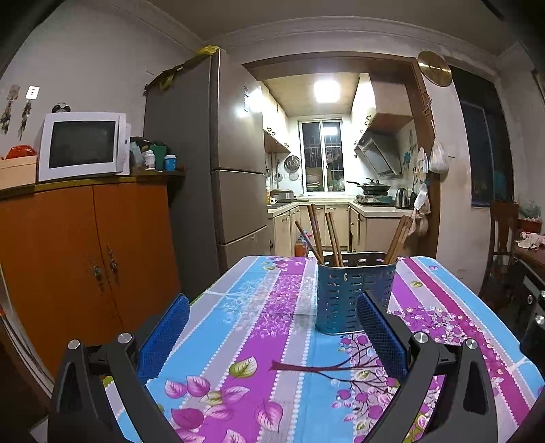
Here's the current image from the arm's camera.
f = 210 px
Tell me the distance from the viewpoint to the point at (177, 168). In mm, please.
Somewhere near 963mm.

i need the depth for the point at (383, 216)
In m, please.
Its depth is about 1.606m.

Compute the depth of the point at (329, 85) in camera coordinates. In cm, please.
Close to 214.7cm.

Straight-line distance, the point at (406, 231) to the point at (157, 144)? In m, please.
I get 1.097m.

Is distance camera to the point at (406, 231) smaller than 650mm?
yes

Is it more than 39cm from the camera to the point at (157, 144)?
yes

